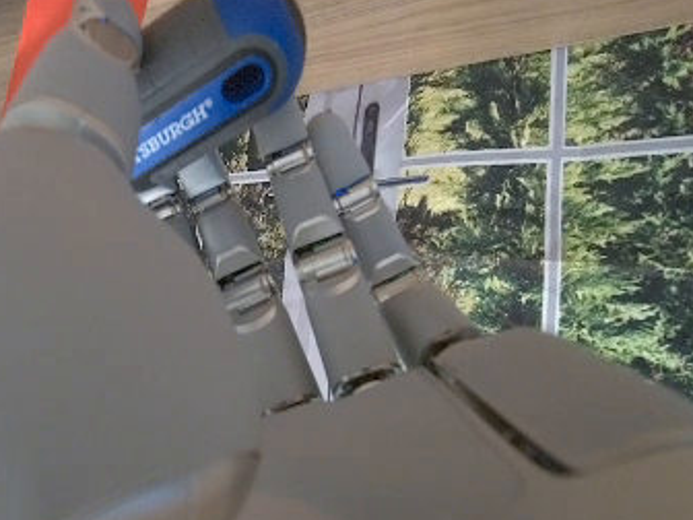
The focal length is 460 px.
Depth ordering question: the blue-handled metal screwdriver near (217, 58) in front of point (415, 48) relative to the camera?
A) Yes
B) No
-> A)
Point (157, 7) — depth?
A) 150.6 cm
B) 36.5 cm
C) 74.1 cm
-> B)
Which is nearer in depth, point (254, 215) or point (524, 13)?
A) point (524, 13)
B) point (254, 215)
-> A)
